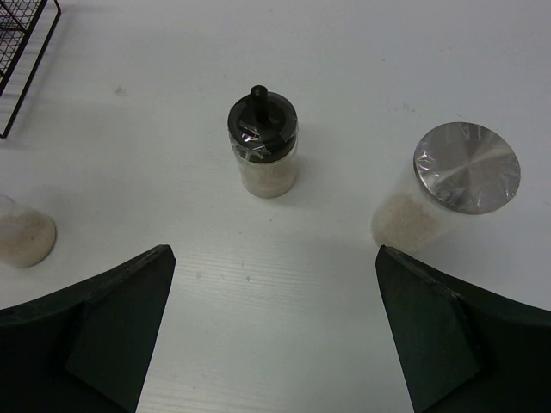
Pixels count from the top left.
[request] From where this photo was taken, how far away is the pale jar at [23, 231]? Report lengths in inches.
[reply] That's 13.2 in.
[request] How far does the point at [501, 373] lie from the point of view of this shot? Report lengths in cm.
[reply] It's 6.4 cm away.
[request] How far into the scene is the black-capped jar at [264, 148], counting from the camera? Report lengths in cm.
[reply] Depth: 28.6 cm.
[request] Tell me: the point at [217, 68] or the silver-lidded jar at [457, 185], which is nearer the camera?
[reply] Should be the silver-lidded jar at [457, 185].
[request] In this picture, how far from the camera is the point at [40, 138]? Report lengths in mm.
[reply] Estimated at 428 mm.
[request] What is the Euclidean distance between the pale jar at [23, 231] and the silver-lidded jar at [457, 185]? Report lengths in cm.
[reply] I get 39.0 cm.
